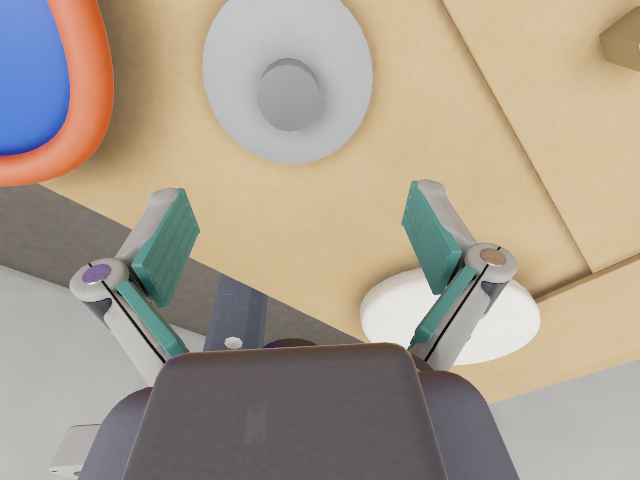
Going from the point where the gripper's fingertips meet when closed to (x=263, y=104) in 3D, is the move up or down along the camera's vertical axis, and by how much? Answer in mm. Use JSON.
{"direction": "up", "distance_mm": 74}

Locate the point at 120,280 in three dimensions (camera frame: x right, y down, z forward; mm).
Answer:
(-60, 12, 89)

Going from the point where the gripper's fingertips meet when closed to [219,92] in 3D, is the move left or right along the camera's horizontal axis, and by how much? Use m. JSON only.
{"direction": "left", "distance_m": 0.062}

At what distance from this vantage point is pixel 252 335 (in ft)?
1.62

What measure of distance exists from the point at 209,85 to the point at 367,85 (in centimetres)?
11.2

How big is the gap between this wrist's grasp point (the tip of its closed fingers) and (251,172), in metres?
0.16

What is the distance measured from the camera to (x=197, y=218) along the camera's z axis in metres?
0.31

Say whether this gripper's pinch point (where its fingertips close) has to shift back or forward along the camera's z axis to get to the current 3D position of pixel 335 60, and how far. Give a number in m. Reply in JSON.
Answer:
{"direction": "forward", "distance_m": 0.062}

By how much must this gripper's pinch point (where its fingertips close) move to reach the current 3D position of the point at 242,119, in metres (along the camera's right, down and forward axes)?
(-0.049, -0.074, 0.084)

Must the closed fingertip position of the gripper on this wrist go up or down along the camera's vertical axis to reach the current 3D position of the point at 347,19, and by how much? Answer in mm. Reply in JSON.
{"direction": "up", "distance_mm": 123}

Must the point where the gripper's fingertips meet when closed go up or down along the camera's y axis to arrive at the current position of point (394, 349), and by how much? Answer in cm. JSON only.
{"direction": "down", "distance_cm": 2.9}

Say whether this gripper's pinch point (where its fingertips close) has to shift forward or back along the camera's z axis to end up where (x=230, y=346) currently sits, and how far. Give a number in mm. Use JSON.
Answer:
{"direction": "back", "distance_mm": 96}

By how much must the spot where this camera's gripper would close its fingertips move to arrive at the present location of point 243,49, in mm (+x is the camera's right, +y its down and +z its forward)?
(-40, -106, 54)

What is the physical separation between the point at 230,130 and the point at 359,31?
0.374 ft

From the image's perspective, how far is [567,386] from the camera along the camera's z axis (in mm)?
1550

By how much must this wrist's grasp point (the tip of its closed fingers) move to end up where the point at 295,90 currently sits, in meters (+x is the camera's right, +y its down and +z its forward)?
(-0.007, -0.081, 0.056)

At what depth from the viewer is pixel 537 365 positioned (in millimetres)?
598

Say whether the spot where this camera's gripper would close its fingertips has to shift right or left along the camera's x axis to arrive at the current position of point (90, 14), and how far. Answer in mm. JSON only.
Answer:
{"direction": "left", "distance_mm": 112}

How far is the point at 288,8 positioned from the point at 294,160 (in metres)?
0.10

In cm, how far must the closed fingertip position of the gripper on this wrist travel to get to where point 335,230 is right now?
19.7
